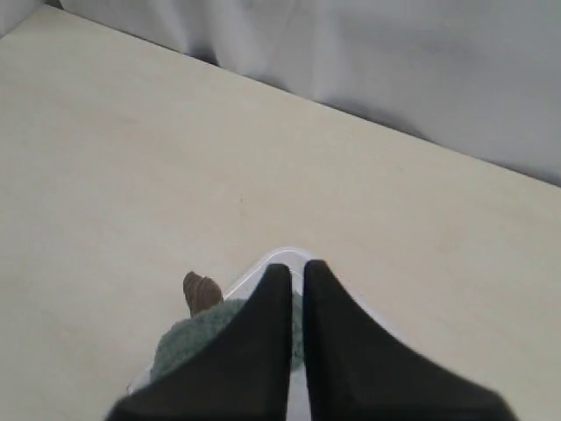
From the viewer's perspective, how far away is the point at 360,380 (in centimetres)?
6.1

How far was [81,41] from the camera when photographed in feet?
1.852

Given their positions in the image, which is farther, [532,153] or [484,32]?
[532,153]

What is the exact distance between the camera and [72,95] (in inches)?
20.33

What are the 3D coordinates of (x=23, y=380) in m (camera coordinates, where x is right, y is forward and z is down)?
(-0.207, 0.352, 0.152)

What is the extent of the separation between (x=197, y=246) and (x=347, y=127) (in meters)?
0.205

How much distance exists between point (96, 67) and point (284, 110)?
244 millimetres

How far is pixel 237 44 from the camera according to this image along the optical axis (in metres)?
0.491

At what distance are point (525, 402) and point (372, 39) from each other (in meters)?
0.330

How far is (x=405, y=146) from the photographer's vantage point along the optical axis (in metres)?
0.457

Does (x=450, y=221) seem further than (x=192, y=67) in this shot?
No

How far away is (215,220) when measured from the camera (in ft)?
1.383

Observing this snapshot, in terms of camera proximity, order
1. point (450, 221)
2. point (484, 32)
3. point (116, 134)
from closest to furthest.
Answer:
point (484, 32), point (450, 221), point (116, 134)

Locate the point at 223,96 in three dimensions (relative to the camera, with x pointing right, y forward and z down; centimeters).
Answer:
(-6.6, 50.6, -11.3)

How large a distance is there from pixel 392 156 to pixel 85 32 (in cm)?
42.9

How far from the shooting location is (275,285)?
10.0cm

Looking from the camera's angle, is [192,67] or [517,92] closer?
[517,92]

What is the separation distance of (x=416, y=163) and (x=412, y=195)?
0.039m

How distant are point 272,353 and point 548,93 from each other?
391mm

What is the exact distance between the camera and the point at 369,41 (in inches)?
16.31

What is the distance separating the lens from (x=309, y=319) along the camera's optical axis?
95mm

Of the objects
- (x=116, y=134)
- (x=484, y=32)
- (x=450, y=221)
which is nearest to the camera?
(x=484, y=32)

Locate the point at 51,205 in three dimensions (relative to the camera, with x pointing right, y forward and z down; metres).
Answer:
(-0.230, 0.438, 0.013)
